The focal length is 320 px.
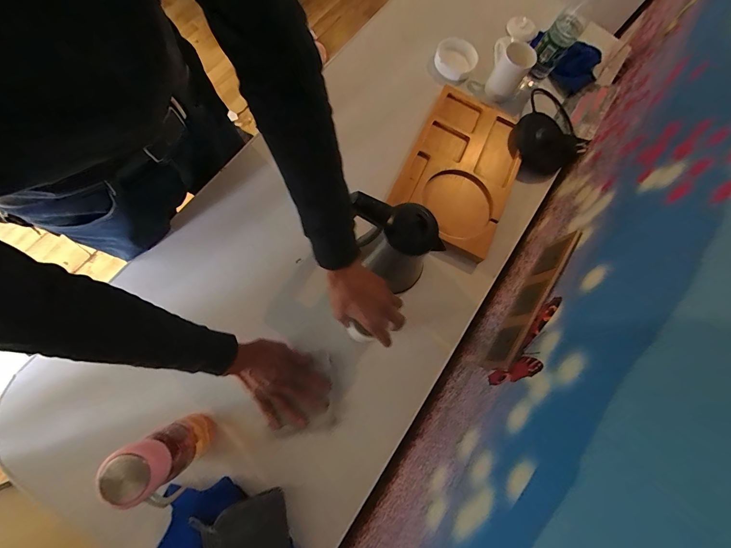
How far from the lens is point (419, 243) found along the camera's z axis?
487 millimetres

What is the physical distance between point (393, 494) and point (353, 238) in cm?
42.0

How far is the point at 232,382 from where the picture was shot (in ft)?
1.762

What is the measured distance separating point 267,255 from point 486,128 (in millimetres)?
575

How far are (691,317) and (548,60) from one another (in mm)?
612

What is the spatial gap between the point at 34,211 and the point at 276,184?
1.279 ft

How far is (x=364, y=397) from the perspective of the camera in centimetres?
59.1

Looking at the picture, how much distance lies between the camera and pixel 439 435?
0.506 m

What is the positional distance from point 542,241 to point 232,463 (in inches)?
26.38

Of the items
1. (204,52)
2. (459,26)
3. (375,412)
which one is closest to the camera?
(204,52)

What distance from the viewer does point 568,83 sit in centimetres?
75.8

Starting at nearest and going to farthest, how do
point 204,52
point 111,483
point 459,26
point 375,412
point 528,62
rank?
point 111,483 < point 204,52 < point 375,412 < point 528,62 < point 459,26

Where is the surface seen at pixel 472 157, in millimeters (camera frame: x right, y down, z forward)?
(233, -255, 694)

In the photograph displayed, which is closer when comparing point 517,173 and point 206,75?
point 206,75

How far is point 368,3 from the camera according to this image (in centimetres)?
168.8

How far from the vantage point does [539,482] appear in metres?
0.315

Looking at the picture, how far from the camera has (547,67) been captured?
2.354ft

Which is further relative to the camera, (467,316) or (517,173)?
(517,173)

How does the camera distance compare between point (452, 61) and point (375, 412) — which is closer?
point (375, 412)

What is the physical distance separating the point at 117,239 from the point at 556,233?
74.1cm

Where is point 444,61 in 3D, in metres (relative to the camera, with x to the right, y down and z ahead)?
(0.181, -0.488, 0.730)

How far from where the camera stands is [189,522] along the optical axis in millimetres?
472

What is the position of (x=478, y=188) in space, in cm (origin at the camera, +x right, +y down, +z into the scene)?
(24.1, -18.2, 68.1)
